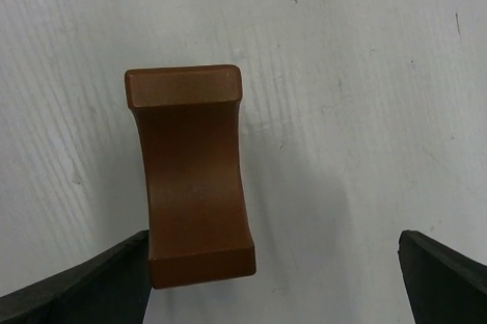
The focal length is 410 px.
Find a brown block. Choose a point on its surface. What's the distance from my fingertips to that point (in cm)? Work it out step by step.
Where the fingertips would meet: at (281, 229), depth ~ 14.9 cm
Brown block: at (184, 108), depth ~ 10.7 cm
Ahead = object depth - fingertip depth = 10.7 - 14.9 = -4.2 cm
Right of the fingertips ~ -2.5 cm
Down from the fingertips ~ -3.7 cm
Straight-line distance = sqrt(ahead**2 + right**2 + down**2) = sqrt((-4.2)**2 + (-2.5)**2 + (-3.7)**2) = 6.1 cm
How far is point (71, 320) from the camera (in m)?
0.09
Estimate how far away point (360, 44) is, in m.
0.17
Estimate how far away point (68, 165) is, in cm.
15.3
